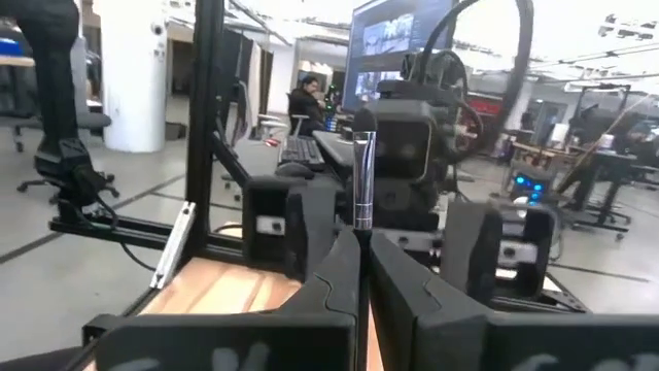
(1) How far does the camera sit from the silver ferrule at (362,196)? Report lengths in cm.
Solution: 10.7 centimetres.
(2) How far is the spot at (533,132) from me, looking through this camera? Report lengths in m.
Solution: 4.386 metres.
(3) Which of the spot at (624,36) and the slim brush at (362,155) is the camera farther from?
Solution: The spot at (624,36).
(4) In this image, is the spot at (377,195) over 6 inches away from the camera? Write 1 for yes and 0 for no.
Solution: 1
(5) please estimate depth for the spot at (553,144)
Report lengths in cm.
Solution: 425.1 centimetres.
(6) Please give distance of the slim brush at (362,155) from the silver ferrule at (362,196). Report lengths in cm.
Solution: 1.3 centimetres.
